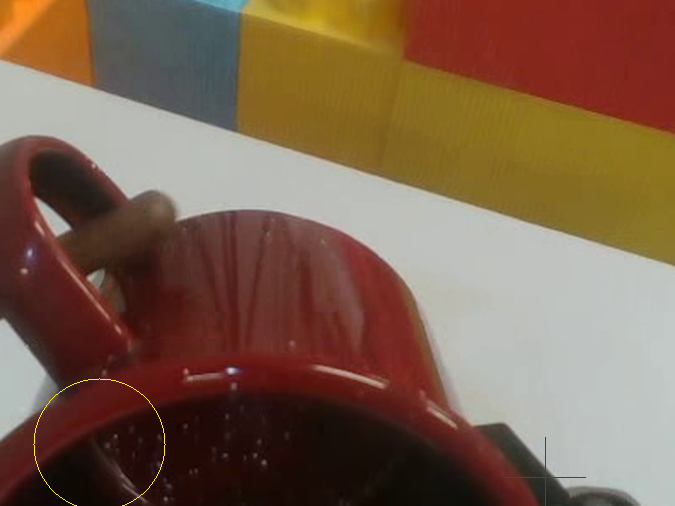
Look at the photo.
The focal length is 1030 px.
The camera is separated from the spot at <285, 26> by 927 mm.
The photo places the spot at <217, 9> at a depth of 934 mm.
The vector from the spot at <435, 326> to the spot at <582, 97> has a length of 384 mm.
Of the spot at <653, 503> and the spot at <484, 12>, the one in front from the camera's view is the spot at <653, 503>.
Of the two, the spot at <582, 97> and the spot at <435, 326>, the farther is the spot at <582, 97>.
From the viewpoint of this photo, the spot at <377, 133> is 975 mm away.
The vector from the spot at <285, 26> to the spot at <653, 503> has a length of 563 mm.
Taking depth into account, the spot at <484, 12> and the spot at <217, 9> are 239 mm apart.
